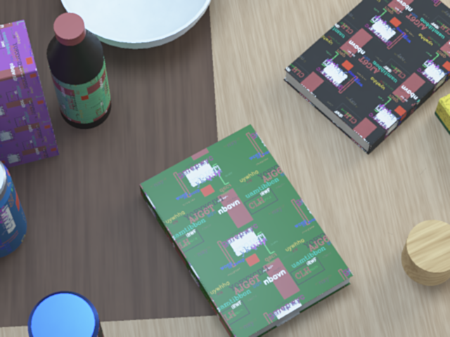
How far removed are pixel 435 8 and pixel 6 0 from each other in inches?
19.10

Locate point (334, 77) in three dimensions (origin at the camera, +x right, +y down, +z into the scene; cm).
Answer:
(11.9, -9.9, 138.0)

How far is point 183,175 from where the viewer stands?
1328mm

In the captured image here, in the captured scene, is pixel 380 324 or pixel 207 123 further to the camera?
pixel 207 123

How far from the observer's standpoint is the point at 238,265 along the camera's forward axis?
128.8 cm

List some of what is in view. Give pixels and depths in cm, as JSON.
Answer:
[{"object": "cylinder", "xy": [427, 253], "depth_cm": 128.1}]

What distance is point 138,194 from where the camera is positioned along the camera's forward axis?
1349 millimetres

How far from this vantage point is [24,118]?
1.269m

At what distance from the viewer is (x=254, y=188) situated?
1323 mm

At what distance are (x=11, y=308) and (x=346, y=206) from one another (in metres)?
0.366

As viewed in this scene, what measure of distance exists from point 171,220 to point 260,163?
0.113 metres

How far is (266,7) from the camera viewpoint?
1444 millimetres

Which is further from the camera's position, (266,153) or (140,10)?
(140,10)

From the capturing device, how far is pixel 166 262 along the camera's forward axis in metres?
1.318

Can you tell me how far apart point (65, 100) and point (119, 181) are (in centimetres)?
10.6

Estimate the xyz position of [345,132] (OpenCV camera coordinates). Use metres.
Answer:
(0.131, -0.039, 1.380)

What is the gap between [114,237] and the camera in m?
1.329
